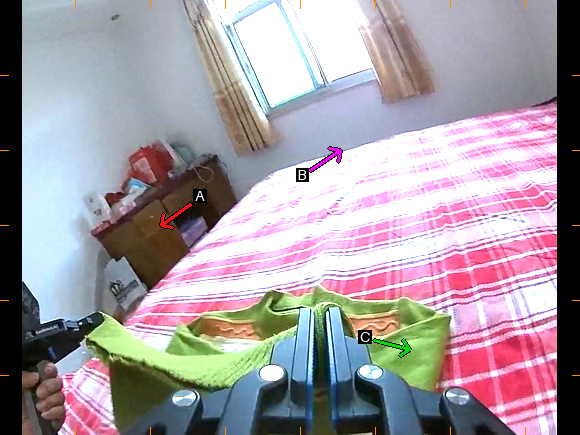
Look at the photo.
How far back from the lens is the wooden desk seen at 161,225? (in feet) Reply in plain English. 6.1 ft from the camera.
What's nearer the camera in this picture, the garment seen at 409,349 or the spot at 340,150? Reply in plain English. The garment seen at 409,349 sits closer.
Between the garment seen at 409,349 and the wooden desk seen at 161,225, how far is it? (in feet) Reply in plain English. My estimate is 6.3 ft.
